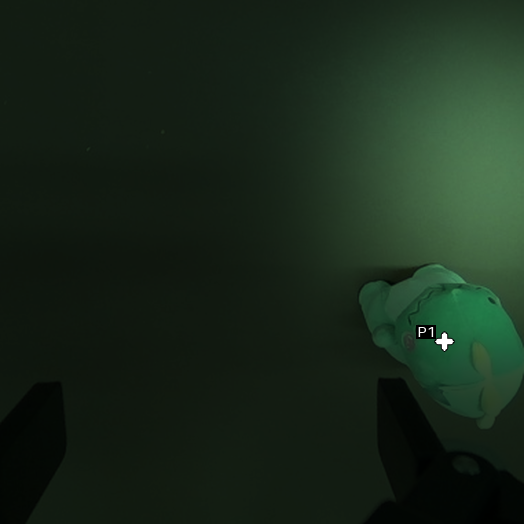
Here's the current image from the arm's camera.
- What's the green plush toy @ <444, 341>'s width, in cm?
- approximately 9.7 cm
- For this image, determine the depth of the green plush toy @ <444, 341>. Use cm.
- approximately 43.4 cm
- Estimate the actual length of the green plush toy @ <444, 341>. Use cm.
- approximately 15.6 cm
